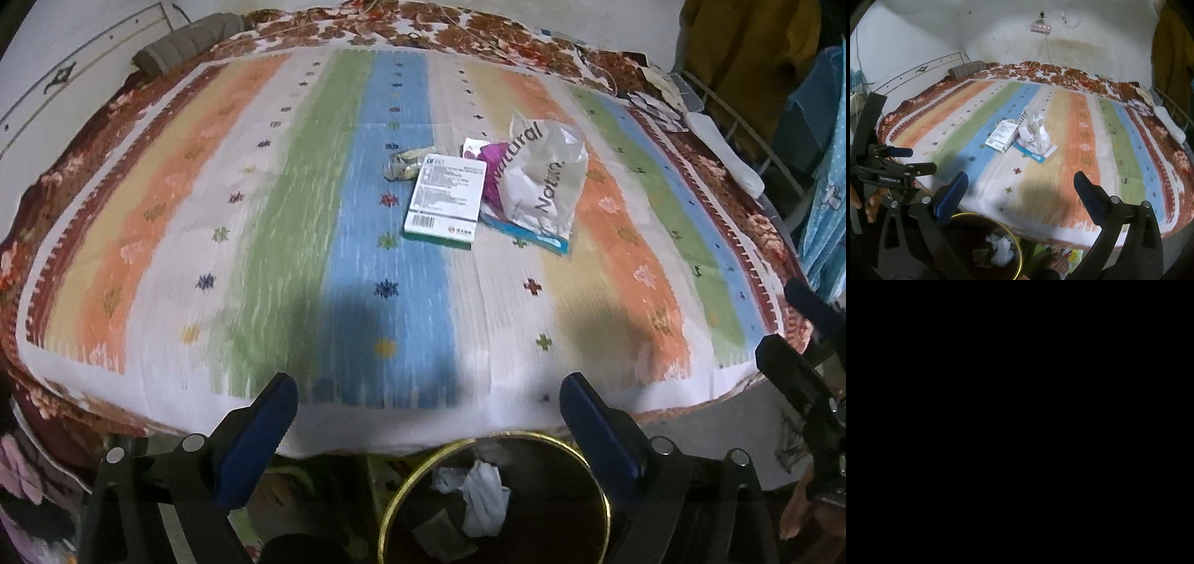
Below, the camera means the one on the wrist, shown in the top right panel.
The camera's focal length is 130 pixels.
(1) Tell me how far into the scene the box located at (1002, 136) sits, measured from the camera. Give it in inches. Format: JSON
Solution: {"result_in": 16}
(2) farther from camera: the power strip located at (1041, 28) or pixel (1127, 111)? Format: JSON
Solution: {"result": "power strip located at (1041, 28)"}
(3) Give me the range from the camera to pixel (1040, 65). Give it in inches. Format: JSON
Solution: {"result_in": 44}
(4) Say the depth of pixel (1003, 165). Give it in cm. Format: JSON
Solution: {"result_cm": 35}
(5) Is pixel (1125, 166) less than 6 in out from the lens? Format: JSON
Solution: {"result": false}
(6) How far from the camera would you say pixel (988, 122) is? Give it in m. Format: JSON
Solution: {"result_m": 0.52}
